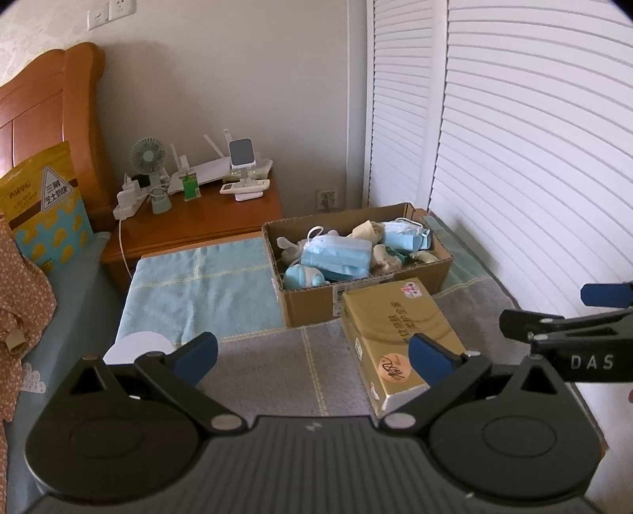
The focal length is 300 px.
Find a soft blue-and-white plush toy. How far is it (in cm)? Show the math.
Pixel: (300, 277)
Endpoints: (283, 278), (322, 273)
Size in pixels = sqrt((322 - 283)^2 + (278 - 273)^2) = 39 px
Physical size: about 4.4 cm
Depth = focal length * physical size / size in pixels = 300 * 4.4 / 39 = 33.8 cm
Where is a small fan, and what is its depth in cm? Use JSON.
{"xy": [148, 152], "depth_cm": 64.4}
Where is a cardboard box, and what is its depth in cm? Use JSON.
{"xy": [311, 306], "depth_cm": 33.3}
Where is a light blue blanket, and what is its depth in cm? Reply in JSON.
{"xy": [218, 288], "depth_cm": 41.4}
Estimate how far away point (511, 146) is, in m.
0.326
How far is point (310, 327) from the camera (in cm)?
35.6
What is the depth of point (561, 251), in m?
0.276
